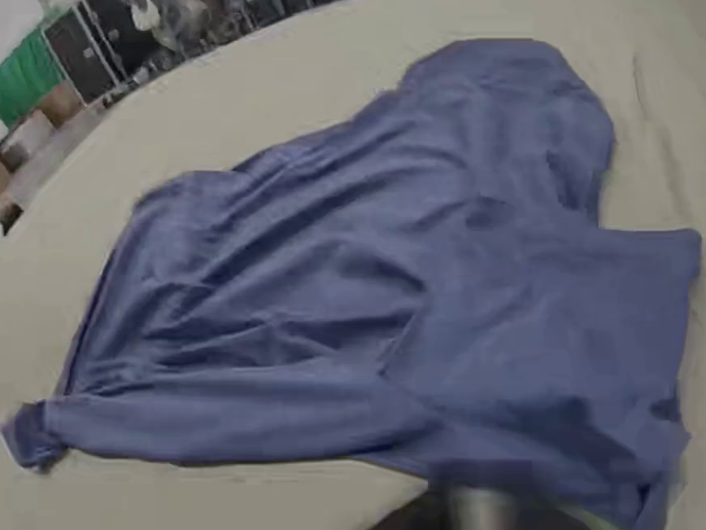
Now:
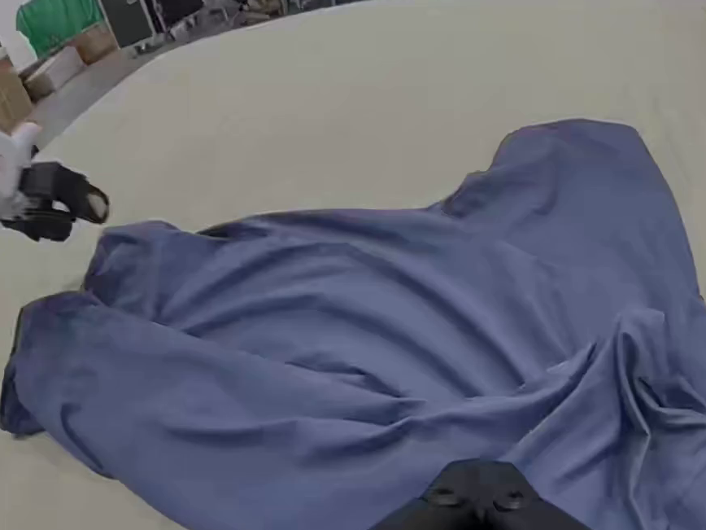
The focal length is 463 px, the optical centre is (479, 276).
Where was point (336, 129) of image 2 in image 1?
[295, 119]
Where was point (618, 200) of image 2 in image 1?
[540, 121]
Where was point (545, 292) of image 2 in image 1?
[477, 200]
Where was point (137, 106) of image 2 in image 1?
[113, 143]
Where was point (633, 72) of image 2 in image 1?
[556, 20]
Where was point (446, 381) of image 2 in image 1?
[399, 284]
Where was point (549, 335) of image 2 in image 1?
[482, 230]
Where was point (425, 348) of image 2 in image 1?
[380, 261]
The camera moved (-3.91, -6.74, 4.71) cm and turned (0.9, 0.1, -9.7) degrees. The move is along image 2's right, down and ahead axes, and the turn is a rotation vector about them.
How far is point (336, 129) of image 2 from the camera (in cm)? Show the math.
In image 1: (295, 119)
Lens distortion: too large to triangulate
Depth ≈ 57.8 cm
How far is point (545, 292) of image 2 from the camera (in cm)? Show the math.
In image 1: (477, 200)
Lens distortion: small
With the camera's turn undone = (477, 200) rotated by (-0.9, -0.1, 9.7) degrees = (488, 208)
Shift in y = 208 - 292 = -84 px
Pixels from centre = 208 - 276 = -68 px
Depth = (focal length × move down - pixels from centre × move ahead) / shift = (463 × (-6.74) - (-68) × 4.71) / (-84) = (-3120.62 - (-320.28)) / (-84) = -2800.34 / (-84) = 33.3 cm
